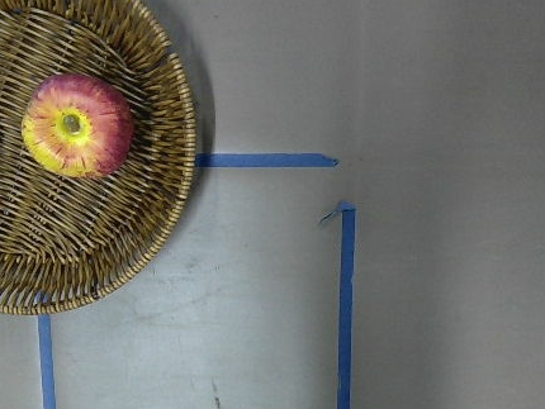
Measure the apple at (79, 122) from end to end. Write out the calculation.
Real span ≈ 6.4 cm
Opposite edges: (63, 173), (95, 77)
Span in pixels = √((95 - 63)² + (173 - 77)²) = 101 px
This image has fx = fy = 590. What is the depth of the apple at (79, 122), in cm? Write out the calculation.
Distance = focal length · real span / span in pixels = 590 · 6.4 / 101 = 37.4 cm
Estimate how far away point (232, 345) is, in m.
0.465
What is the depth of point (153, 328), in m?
0.464
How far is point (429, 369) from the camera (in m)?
0.464
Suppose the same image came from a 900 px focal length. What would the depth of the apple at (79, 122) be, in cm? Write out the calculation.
Distance = focal length · real span / span in pixels = 900 · 6.4 / 101 = 57.0 cm
